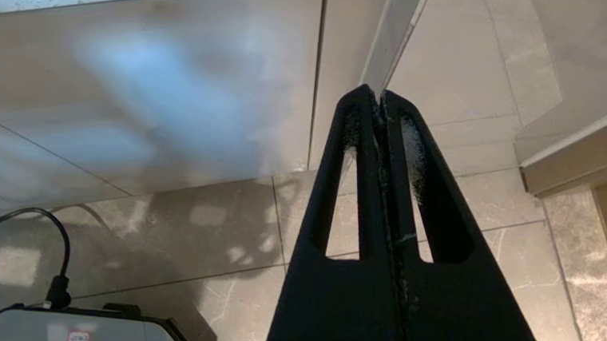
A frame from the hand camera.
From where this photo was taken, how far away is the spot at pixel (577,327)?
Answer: 1.167 m
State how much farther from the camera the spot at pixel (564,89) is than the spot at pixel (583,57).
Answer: 0.114 m
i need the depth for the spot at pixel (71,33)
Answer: 0.394 m
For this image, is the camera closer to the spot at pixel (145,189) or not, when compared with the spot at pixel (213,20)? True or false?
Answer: false
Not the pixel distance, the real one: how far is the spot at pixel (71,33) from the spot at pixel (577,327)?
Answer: 1.206 m
